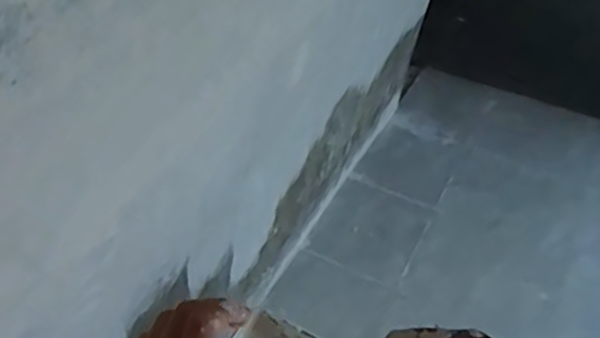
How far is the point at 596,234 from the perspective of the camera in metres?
2.186

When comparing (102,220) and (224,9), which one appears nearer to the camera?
(102,220)

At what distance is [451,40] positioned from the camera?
2.478m

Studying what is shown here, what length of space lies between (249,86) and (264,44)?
71 millimetres

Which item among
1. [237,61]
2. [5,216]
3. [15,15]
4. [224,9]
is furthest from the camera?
[237,61]

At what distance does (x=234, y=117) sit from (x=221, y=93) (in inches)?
3.74

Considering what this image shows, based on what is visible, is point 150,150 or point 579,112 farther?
point 579,112

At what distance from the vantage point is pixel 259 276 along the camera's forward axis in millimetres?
1621

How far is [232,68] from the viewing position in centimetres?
97.2

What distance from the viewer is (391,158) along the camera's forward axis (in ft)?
7.308

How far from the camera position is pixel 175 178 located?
934 mm

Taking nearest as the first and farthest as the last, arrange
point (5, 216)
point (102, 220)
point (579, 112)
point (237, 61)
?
point (5, 216) < point (102, 220) < point (237, 61) < point (579, 112)

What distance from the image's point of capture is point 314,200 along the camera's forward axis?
1.858 metres

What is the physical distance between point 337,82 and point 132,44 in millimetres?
937

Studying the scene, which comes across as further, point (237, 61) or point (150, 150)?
point (237, 61)

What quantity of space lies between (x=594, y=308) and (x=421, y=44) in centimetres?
109.5

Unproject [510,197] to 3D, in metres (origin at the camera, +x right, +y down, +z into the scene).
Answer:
(0.671, 0.095, 2.262)

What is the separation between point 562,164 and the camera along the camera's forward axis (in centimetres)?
239.9

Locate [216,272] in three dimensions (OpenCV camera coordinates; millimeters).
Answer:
(-172, 210, 1303)

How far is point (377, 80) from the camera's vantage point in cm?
198.3

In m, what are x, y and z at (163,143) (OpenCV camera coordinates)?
(-0.184, -0.035, 0.852)

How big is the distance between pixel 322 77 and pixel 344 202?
69.1 cm

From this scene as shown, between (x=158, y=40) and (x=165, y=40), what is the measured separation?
0.045ft
